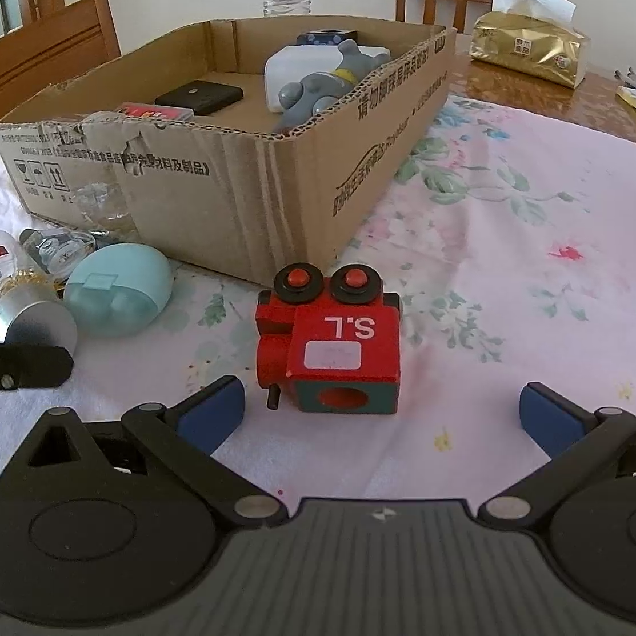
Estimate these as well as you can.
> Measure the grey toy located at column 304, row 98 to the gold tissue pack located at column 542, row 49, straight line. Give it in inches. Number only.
12.7
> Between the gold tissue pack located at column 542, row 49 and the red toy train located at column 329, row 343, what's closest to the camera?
red toy train
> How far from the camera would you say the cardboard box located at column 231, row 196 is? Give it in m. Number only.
0.145
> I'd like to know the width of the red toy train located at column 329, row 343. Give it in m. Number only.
0.048
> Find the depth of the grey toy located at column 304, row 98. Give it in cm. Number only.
21.1
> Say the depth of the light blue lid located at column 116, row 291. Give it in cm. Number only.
15.5
